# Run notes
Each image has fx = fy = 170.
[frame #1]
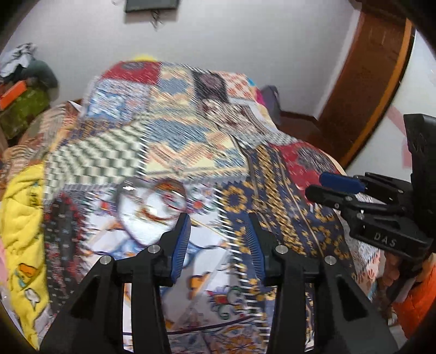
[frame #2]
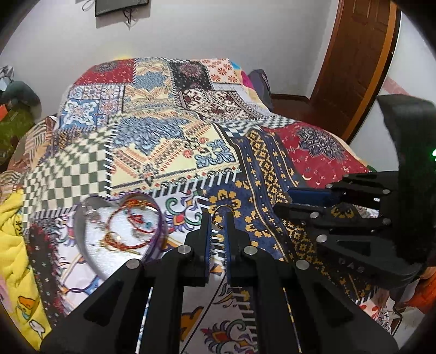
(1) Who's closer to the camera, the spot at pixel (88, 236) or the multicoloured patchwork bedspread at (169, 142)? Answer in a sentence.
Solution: The nearer to the camera, of the spot at pixel (88, 236) and the multicoloured patchwork bedspread at (169, 142), is the spot at pixel (88, 236).
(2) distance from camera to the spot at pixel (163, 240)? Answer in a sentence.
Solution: From where the picture was taken, the spot at pixel (163, 240) is about 6.1 inches away.
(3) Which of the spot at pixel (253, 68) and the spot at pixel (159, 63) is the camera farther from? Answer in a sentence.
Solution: Of the pair the spot at pixel (253, 68) and the spot at pixel (159, 63), the one farther out is the spot at pixel (253, 68).
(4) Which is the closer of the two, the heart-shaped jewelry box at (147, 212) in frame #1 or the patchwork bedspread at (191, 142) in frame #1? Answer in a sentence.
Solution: Of the heart-shaped jewelry box at (147, 212) in frame #1 and the patchwork bedspread at (191, 142) in frame #1, the one in front from the camera's view is the heart-shaped jewelry box.
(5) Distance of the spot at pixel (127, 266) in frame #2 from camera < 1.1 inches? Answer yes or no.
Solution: no
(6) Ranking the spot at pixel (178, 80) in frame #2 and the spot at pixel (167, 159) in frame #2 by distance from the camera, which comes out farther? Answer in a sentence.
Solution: When the spot at pixel (178, 80) in frame #2 and the spot at pixel (167, 159) in frame #2 are compared by camera distance, the farther is the spot at pixel (178, 80) in frame #2.
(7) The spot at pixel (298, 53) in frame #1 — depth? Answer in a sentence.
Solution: In camera coordinates, the spot at pixel (298, 53) in frame #1 has a depth of 47.3 inches.
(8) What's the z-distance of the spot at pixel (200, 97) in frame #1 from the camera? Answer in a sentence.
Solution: The depth of the spot at pixel (200, 97) in frame #1 is 22.3 inches.
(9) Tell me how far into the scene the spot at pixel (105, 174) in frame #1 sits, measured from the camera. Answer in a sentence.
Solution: Seen from the camera, the spot at pixel (105, 174) in frame #1 lies at a depth of 8.7 inches.
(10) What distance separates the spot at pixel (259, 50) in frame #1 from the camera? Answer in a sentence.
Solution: Seen from the camera, the spot at pixel (259, 50) in frame #1 lies at a depth of 45.6 inches.
